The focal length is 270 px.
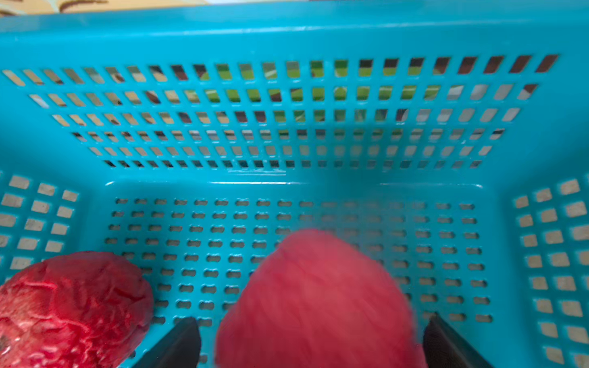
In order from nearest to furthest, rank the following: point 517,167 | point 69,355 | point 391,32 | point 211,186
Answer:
point 391,32 < point 69,355 < point 517,167 < point 211,186

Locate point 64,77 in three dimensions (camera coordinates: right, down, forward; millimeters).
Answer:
(-109, -48, 135)

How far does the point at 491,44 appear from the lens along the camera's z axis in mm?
102

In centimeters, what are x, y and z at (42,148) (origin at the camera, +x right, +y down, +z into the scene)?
(-15.3, -2.0, 17.4)

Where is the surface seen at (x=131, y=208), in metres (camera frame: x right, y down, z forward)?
(-0.116, 0.016, 0.203)

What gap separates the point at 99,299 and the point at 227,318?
6.6cm

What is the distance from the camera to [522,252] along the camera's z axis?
5.93 inches

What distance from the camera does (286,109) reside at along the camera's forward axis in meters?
0.14

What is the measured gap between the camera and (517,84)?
11.5 cm

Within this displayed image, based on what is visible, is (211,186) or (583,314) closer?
(583,314)

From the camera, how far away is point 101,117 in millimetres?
157

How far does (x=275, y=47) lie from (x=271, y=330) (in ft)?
0.35

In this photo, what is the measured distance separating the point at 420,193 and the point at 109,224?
218 mm

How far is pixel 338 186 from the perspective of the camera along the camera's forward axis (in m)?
0.19

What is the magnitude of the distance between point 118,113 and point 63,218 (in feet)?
0.29

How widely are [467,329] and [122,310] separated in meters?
0.19

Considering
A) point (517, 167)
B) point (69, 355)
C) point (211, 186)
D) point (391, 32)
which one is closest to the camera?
point (391, 32)

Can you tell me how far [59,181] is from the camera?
0.615ft

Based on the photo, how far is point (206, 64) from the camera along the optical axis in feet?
0.40

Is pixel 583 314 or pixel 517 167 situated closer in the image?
pixel 583 314

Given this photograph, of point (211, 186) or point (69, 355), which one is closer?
point (69, 355)

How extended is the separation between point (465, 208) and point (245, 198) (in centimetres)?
14.9

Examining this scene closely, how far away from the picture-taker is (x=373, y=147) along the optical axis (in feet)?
0.54
